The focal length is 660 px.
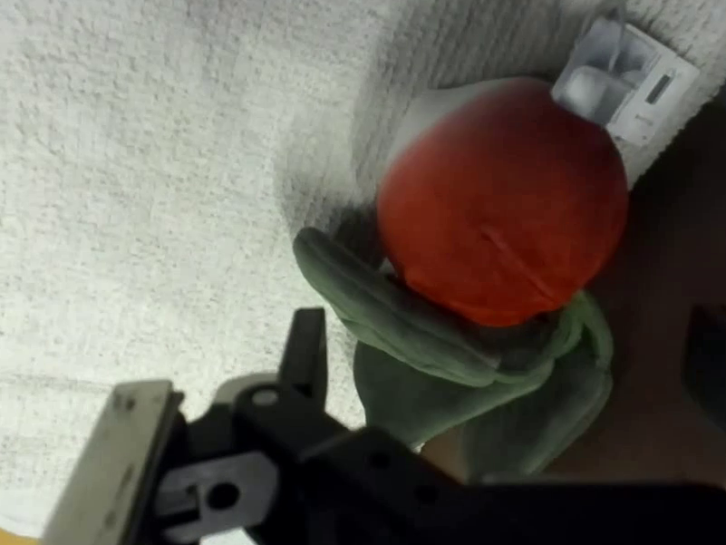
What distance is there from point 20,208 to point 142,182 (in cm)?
4.1

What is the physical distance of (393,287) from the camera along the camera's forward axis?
0.687 ft

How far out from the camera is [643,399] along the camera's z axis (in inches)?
9.01

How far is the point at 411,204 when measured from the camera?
19.6 centimetres

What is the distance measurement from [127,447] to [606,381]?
0.18 m

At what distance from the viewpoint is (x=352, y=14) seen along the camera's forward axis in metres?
0.21

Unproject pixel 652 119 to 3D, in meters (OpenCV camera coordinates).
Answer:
(0.105, -0.056, 0.236)

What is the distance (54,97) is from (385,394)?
5.97 inches

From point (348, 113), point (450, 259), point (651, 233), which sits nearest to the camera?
point (450, 259)

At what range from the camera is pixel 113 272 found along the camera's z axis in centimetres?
24.7

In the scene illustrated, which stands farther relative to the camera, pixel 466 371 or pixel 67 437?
pixel 67 437

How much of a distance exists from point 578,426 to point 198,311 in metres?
0.15

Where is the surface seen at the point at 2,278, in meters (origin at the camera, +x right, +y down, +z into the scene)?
(-0.128, 0.002, 0.243)

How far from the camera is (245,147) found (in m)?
0.23

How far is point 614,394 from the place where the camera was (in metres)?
0.24

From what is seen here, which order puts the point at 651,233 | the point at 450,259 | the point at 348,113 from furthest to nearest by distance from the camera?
the point at 651,233, the point at 348,113, the point at 450,259

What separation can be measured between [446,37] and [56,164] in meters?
0.13

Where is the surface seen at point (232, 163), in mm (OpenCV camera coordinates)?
(-45, -37, 230)

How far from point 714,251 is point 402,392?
12.3 centimetres

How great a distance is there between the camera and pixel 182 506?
101 mm

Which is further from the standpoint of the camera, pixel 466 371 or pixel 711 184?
pixel 711 184

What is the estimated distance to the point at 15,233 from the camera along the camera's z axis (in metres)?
0.23
